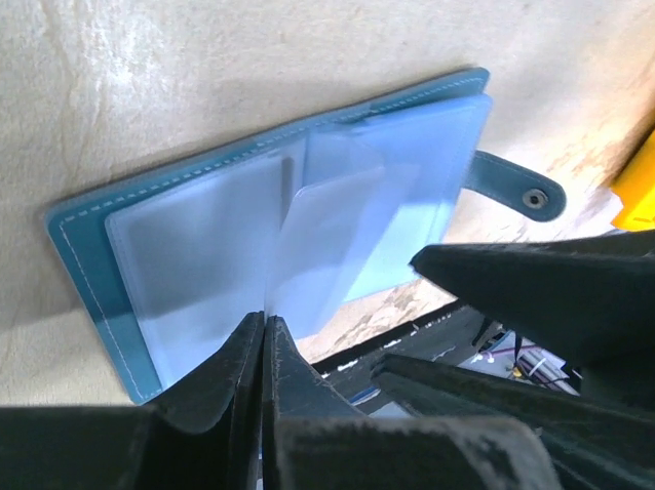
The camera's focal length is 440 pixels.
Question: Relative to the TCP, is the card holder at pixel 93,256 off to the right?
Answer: nope

